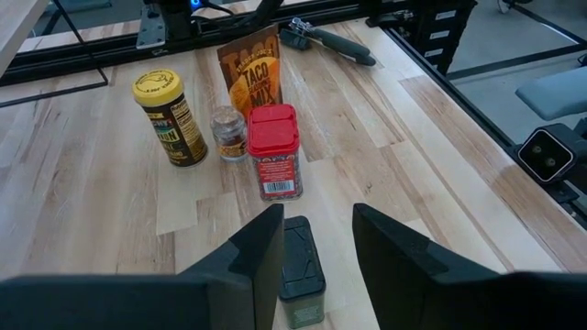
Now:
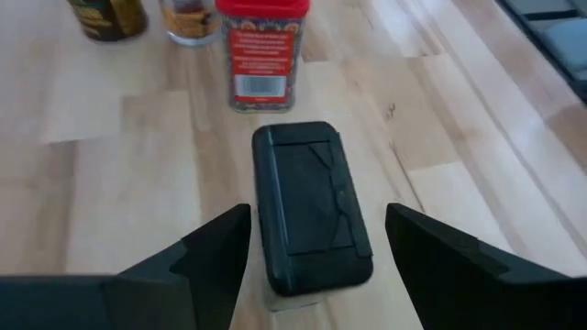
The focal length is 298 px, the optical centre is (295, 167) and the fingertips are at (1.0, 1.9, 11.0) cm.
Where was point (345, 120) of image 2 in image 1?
[336, 198]
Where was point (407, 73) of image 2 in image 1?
[380, 159]
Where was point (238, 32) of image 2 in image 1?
[261, 163]
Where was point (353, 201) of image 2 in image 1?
[315, 255]
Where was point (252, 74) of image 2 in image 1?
[273, 181]
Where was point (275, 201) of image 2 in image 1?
[280, 255]
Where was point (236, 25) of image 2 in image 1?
[260, 160]
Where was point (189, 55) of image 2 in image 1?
[234, 167]
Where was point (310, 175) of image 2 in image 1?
[296, 244]
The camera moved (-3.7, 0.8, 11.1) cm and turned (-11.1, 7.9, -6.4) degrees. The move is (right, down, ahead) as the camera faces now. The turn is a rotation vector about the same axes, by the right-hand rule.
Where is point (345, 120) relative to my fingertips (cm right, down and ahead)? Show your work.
Match in image 1: (336, 198)
Lens distortion: small
Corrected for the turn = (336, 198) rotated by (11.1, -7.9, 6.4) degrees = (294, 142)
Parallax in x = 294 - 345 = -51 px
Pixels from centre = 294 - 295 = -1 px
Depth = (focal length × move right - pixels from centre × move ahead) / parallax = (298 × (-3.7) - (-1) × 11.1) / (-51) = (-1102.6 - (-11.1)) / (-51) = -1091.5 / (-51) = 21.4 cm
Right of the camera = (x - centre x) × depth / focal length = (345 - 295) × 21.4 / 298 = 3.6 cm
Down from the camera = (y - centre y) × depth / focal length = (120 - 167) × 21.4 / 298 = -3.4 cm
From the fingertips = (right, down, depth) - fingertips = (3.6, -3.4, 21.4) - (1.0, 1.9, 11.0) = (2.6, -5.3, 10.4) cm
Is that point where the fingertips would close? no
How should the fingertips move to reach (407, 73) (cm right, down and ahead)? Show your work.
Match in image 1: (380, 159)
Lens distortion: small
Corrected for the turn = (380, 159) rotated by (11.1, -7.9, 6.4) degrees = (342, 109)
Parallax in x = 342 - 407 = -65 px
Pixels from centre = 342 - 295 = 47 px
Depth = (focal length × move right - pixels from centre × move ahead) / parallax = (298 × (-3.7) - 47 × 11.1) / (-65) = (-1102.6 - 521.7) / (-65) = -1624.3 / (-65) = 25.0 cm
Right of the camera = (x - centre x) × depth / focal length = (407 - 295) × 25.0 / 298 = 9.4 cm
Down from the camera = (y - centre y) × depth / focal length = (73 - 167) × 25.0 / 298 = -7.9 cm
From the fingertips = (right, down, depth) - fingertips = (9.4, -7.9, 25.0) - (1.0, 1.9, 11.0) = (8.4, -9.8, 14.0) cm
Is that point where the fingertips would close? no
